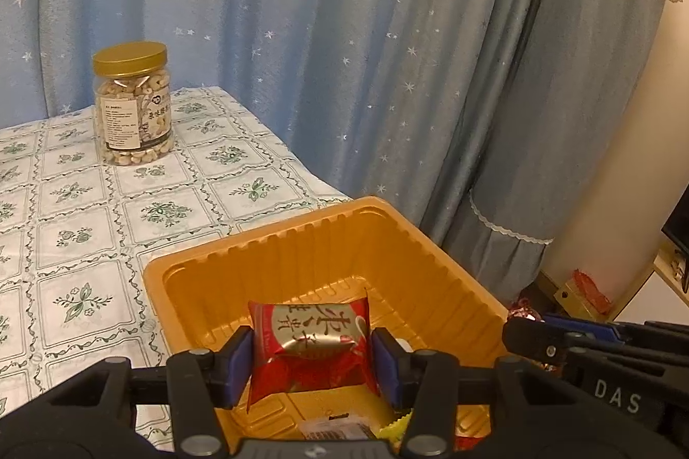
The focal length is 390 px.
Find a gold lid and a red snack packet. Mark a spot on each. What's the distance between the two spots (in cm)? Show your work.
Gold lid: pixel (124, 60), depth ≈ 37.0 cm
Red snack packet: pixel (305, 347), depth ≈ 13.6 cm
Gap in the image plane ≈ 32.7 cm
Depth gap = 37.0 - 13.6 = 23.4 cm
Distance = √(gap in the image plane² + depth gap²) = √(32.7² + 23.4²) = 40.2 cm
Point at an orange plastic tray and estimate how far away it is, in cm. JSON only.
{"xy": [345, 251], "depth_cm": 33.8}
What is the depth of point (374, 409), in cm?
25.9
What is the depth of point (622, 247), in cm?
112.1
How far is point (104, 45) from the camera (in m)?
0.576
